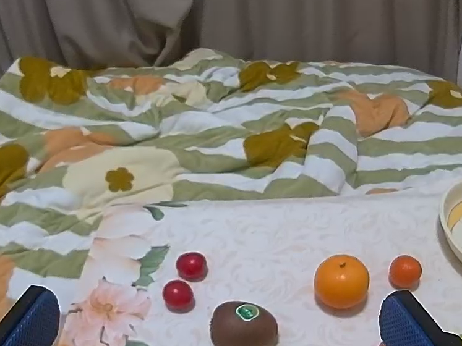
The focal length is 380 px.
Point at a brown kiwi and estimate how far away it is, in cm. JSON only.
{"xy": [244, 329], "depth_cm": 33.0}
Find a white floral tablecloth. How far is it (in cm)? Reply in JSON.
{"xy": [286, 236], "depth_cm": 46.8}
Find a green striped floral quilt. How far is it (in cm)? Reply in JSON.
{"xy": [162, 150], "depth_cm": 91.0}
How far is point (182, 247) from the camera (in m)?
0.47
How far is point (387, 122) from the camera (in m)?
1.01
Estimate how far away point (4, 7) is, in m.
1.28
